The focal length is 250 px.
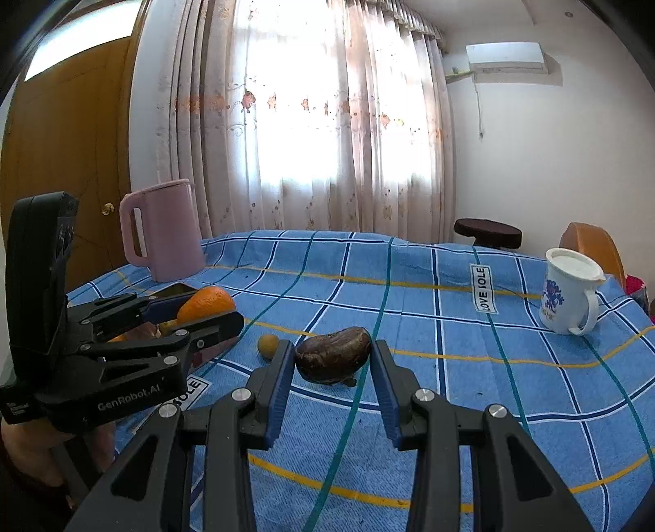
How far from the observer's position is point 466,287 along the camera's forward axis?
0.351 metres

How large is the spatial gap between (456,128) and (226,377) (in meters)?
2.747

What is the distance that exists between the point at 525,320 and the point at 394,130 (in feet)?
5.755

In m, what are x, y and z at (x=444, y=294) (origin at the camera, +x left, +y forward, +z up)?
(-0.174, 0.354, -0.019)

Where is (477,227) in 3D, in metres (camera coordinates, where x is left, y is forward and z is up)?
(-1.160, 1.703, 0.425)

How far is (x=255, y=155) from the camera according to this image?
1.061 metres

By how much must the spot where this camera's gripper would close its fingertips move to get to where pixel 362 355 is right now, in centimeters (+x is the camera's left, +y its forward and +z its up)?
(-1.4, -1.7, 0.3)

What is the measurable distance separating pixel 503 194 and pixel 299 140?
190.7 cm

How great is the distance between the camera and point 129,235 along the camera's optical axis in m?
0.399

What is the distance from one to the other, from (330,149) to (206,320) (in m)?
1.443

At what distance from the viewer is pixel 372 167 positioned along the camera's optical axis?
1.514 meters

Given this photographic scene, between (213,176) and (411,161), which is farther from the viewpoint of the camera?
(411,161)

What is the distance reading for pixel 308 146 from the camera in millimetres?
1247

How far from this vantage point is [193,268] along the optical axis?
50.5 centimetres

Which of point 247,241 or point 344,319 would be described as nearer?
point 344,319

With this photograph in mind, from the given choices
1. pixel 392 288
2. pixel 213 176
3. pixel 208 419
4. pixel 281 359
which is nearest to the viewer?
pixel 208 419

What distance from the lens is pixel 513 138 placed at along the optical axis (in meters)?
1.551

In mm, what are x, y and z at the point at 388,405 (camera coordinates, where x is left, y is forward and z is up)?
(-21, 80, -44)

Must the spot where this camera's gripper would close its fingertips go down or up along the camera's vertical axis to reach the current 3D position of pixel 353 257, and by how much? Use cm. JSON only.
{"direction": "up", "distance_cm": 7.9}

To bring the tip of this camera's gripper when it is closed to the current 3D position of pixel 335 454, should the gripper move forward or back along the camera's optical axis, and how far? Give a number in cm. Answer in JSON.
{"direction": "forward", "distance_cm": 2.1}

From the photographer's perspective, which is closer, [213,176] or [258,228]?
[213,176]

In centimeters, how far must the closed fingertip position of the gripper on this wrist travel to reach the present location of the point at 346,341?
2.0

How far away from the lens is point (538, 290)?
0.304 meters

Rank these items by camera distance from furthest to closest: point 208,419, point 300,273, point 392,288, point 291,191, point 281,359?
point 291,191 → point 300,273 → point 392,288 → point 281,359 → point 208,419

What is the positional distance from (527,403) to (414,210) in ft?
6.557

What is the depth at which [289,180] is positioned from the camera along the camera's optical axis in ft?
4.184

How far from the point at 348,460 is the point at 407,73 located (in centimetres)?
234.6
